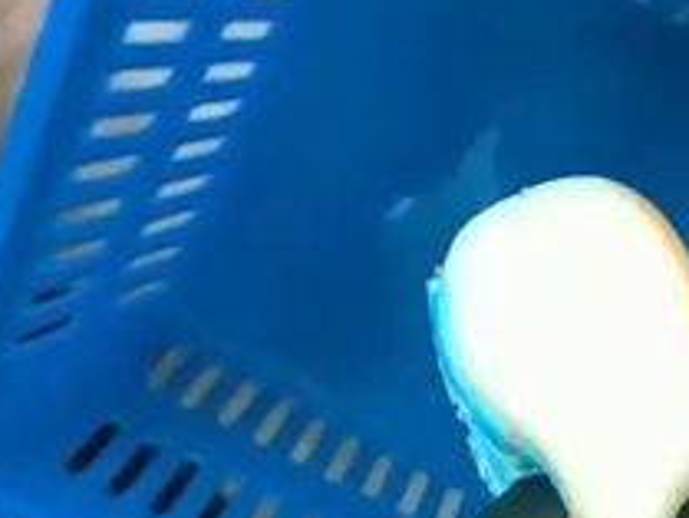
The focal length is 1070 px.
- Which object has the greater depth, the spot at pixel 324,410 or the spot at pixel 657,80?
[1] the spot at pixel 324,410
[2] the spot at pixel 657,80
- [1]
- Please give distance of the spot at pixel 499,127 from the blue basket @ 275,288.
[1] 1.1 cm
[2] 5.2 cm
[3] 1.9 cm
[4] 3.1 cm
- [2]
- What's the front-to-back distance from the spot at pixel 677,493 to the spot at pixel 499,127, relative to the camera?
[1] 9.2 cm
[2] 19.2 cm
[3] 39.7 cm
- [1]
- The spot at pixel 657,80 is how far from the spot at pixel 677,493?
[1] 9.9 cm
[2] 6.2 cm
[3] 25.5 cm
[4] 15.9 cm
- [1]
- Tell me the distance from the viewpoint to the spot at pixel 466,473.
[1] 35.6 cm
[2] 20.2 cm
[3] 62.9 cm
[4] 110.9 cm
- [2]
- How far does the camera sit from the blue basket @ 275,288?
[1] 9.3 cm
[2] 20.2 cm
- [2]
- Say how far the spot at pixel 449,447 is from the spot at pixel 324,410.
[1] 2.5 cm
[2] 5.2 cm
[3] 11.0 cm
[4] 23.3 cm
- [1]
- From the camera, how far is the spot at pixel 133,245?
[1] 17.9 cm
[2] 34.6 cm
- [1]
